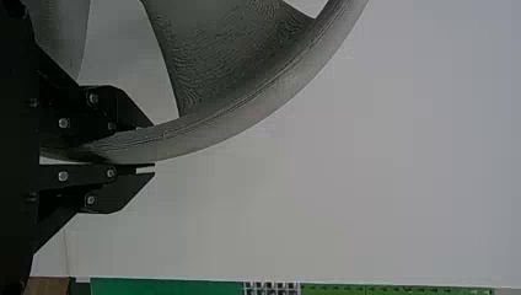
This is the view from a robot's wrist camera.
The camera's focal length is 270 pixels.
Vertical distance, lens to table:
28 centimetres
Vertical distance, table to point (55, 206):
19 centimetres
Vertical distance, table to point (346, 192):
0 centimetres
